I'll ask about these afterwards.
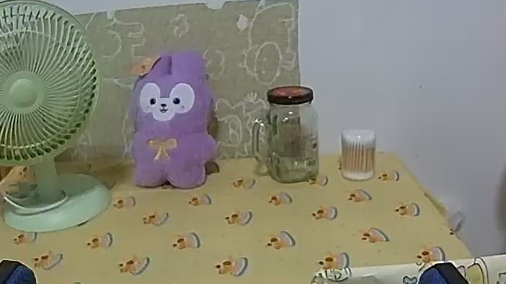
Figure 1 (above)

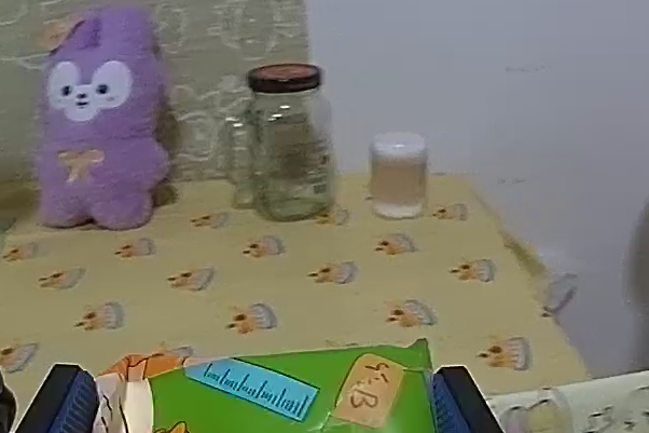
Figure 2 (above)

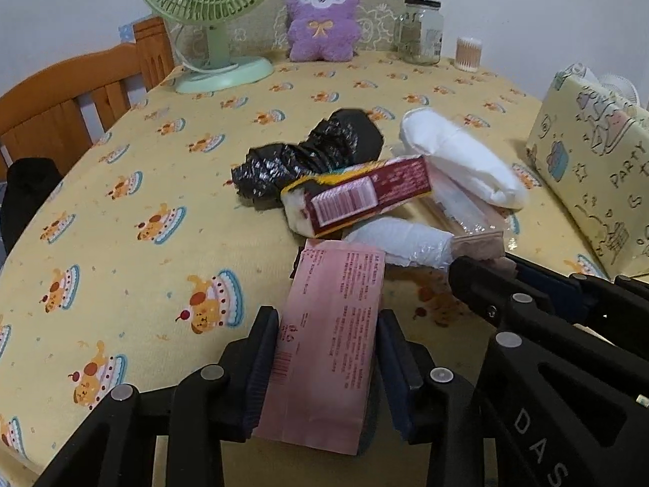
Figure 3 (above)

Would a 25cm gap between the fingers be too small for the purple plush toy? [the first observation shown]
nope
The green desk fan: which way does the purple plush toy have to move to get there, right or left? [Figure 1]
left
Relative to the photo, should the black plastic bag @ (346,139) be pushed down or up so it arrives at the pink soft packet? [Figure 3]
down
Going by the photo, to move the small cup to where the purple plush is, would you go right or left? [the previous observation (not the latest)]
left
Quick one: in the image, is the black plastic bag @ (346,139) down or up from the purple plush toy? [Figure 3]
down
